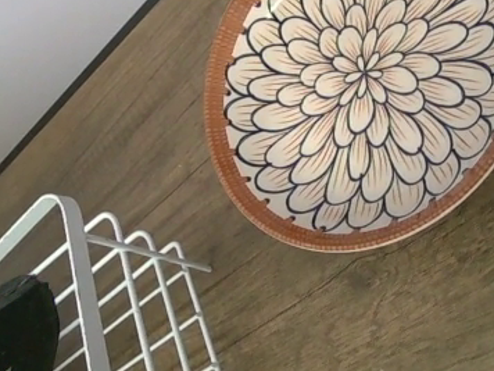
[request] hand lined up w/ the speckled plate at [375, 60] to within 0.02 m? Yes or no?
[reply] no
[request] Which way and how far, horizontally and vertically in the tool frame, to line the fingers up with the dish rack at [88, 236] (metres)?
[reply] 0.109 m left, 0.101 m down
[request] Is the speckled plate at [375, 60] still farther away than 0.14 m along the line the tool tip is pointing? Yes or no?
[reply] yes
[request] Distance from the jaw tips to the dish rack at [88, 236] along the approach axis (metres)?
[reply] around 0.147 m
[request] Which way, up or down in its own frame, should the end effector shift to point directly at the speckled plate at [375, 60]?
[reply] down
